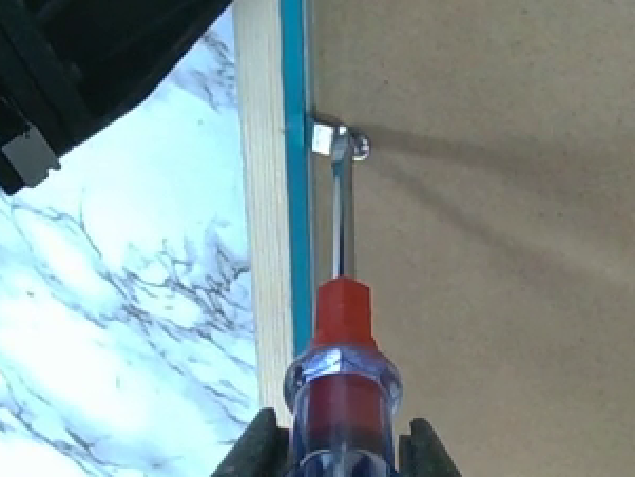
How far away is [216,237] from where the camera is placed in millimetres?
269

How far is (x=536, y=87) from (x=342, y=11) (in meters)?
0.05

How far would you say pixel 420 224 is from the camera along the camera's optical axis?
20.9 centimetres

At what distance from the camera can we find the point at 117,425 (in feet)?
1.13

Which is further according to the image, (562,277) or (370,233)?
(370,233)

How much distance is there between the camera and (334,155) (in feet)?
0.70

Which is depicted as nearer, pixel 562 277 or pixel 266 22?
pixel 562 277

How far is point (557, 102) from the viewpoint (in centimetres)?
17.7

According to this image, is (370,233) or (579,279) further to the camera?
(370,233)

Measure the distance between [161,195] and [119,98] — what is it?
0.372 feet

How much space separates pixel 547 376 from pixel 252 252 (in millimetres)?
102

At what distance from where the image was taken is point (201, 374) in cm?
29.8

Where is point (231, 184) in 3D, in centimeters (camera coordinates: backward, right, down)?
(-25.7, -2.6, -1.6)

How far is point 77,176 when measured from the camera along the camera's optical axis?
30.2 cm

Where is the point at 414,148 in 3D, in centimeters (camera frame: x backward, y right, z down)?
(-20.3, 2.4, -2.1)

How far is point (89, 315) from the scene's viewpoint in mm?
328

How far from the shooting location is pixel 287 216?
0.24 m

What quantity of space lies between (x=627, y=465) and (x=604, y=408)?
0.02 meters

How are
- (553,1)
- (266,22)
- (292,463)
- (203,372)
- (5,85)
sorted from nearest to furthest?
(292,463)
(5,85)
(553,1)
(266,22)
(203,372)

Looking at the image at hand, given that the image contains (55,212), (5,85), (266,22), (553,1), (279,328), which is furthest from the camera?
(55,212)

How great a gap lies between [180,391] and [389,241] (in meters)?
0.13

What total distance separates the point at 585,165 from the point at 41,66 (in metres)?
0.11

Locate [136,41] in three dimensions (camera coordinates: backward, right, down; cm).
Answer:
(-17.3, -3.6, -3.9)
